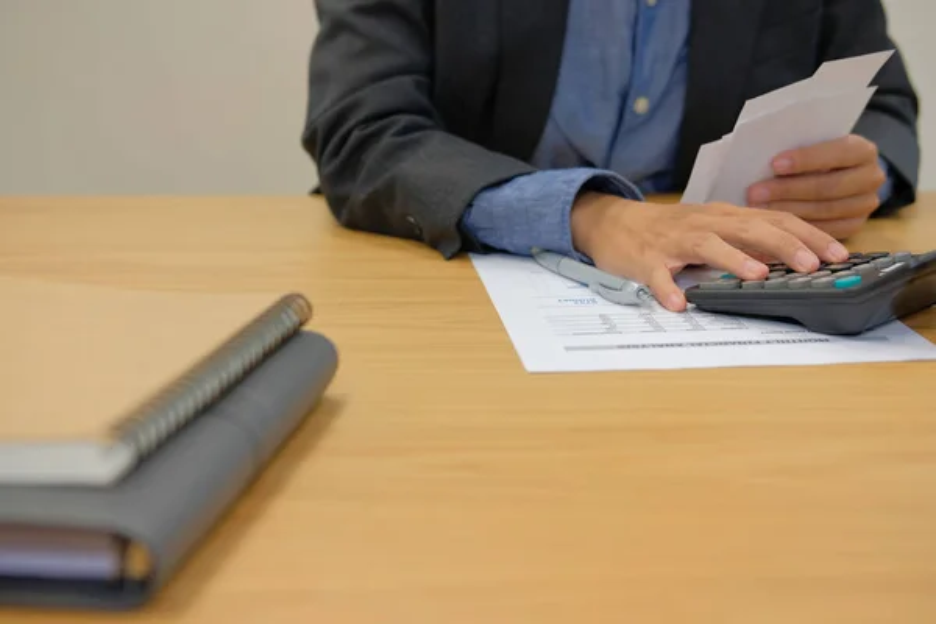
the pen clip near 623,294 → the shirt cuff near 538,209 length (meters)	0.123
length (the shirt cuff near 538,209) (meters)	0.117
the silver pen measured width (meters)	0.014
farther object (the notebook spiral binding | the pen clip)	pen clip
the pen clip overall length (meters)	0.039
